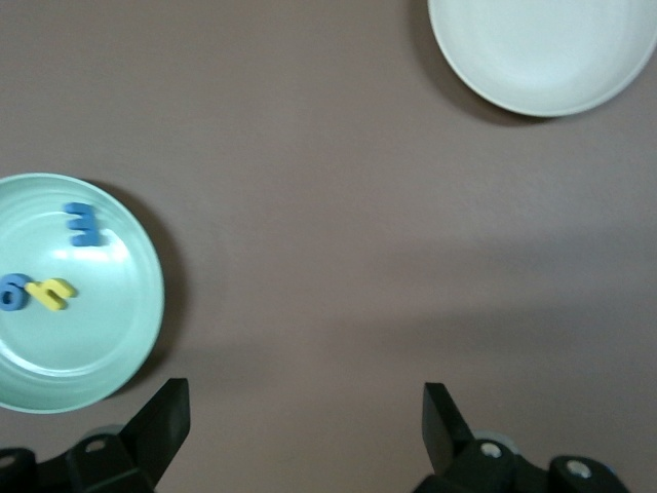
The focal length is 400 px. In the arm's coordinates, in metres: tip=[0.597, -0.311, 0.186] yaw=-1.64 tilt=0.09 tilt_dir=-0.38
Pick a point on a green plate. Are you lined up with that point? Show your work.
Green plate: at (112, 339)
Spot straight below the gripper: (314, 320)
Offset right in the image ≈ -0.178 m
Offset up in the image ≈ -0.011 m
Image right, in the arm's axes = (cos(yaw), sin(yaw)) = (cos(-1.64), sin(-1.64)) = (-0.069, -0.998)
Image up, in the arm's axes = (-sin(yaw), cos(yaw)) = (0.998, -0.069)
Move = offset right × image right + offset up × image up = -0.178 × (-0.069, -0.998) + (-0.011) × (0.998, -0.069) = (0.001, 0.178) m
New position = tip + move = (0.597, -0.311) + (0.001, 0.178) = (0.598, -0.133) m
Distance to move = √(0.001² + 0.178²) = 0.178 m
Lined up (within 0.02 m)? 0.178 ≥ 0.02, so no
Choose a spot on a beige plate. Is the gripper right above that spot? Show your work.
Beige plate: at (544, 51)
Spot straight below the gripper: (314, 320)
Offset right in the image ≈ 0.209 m
Offset up in the image ≈ 0.235 m
Image right, in the arm's axes = (cos(yaw), sin(yaw)) = (cos(-1.64), sin(-1.64)) = (-0.069, -0.998)
Image up, in the arm's axes = (-sin(yaw), cos(yaw)) = (0.998, -0.069)
Move = offset right × image right + offset up × image up = 0.209 × (-0.069, -0.998) + 0.235 × (0.998, -0.069) = (0.220, -0.225) m
New position = tip + move = (0.597, -0.311) + (0.220, -0.225) = (0.817, -0.536) m
Distance to move = √(0.220² + (-0.225)²) = 0.315 m
Lined up (within 0.02 m)? 0.315 ≥ 0.02, so no
